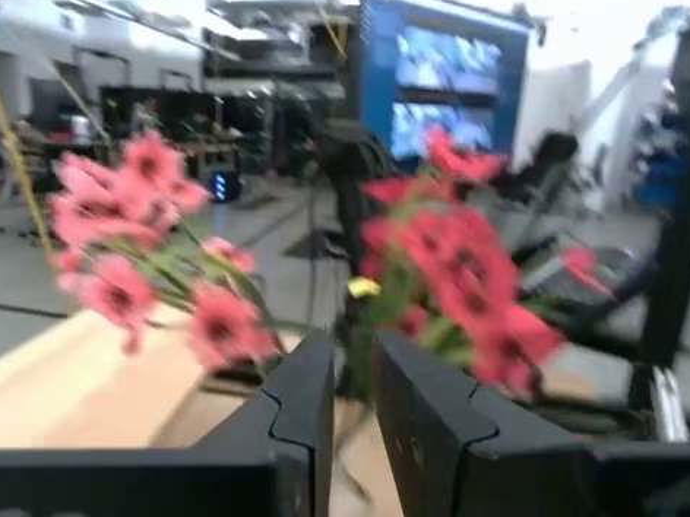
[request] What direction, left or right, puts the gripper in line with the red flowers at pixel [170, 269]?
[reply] Looks like left.
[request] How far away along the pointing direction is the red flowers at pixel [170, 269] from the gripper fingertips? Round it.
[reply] Around 6 inches forward.
